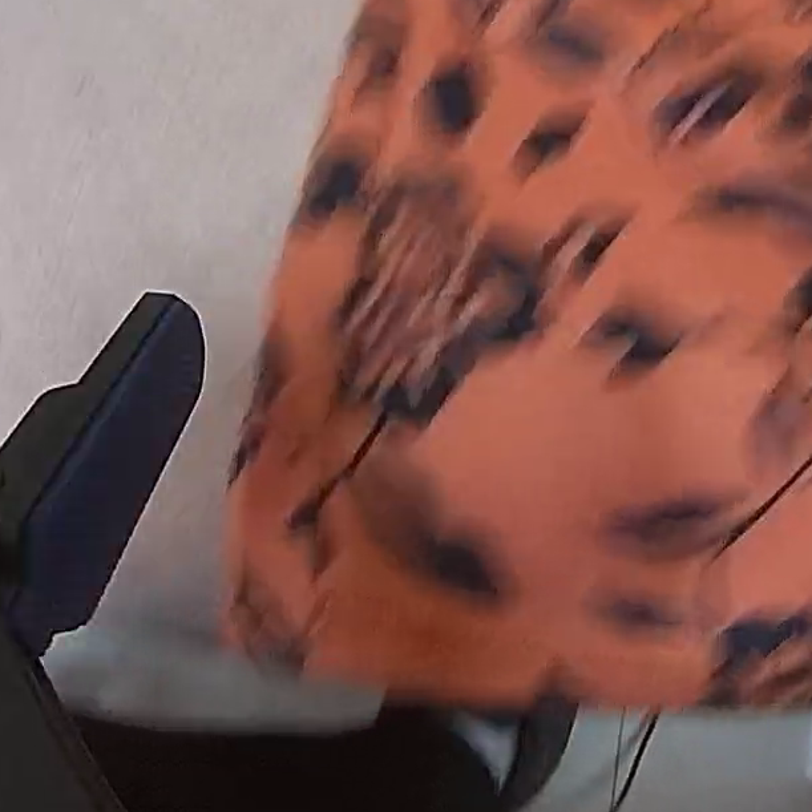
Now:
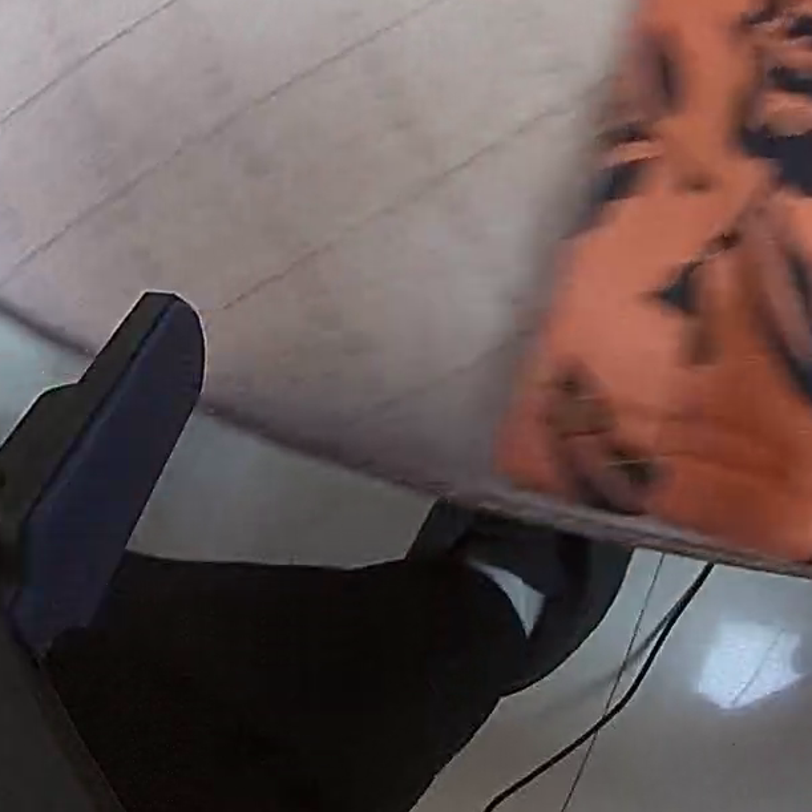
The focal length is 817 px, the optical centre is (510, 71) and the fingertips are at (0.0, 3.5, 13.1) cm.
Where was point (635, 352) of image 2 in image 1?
[282, 563]
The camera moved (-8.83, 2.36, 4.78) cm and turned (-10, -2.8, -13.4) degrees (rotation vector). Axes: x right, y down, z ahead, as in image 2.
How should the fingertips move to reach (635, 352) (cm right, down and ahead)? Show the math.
Match in image 1: (282, 563)
Lens distortion: too large to triangulate
Depth ≈ 13.3 cm
Right of the camera ≈ 2.1 cm
Down from the camera ≈ 4.8 cm
From the fingertips = (right, down, depth) − fingertips = (2.1, 4.8, 13.3) − (0.0, 3.5, 13.1) = (2.1, 1.3, 0.2) cm
If I closed now, would that point be between the fingertips? maybe
